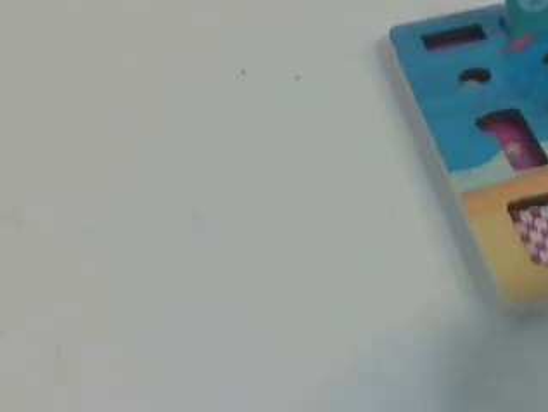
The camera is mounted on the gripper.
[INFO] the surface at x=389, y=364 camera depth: 28.4 cm
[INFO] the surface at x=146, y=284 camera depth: 32.1 cm
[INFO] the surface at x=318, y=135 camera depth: 38.1 cm
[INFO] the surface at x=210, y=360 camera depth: 29.2 cm
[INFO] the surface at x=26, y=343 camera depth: 30.5 cm
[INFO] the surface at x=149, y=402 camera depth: 28.1 cm
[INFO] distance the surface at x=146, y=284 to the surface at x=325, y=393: 7.4 cm
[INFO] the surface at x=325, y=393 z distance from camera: 27.7 cm
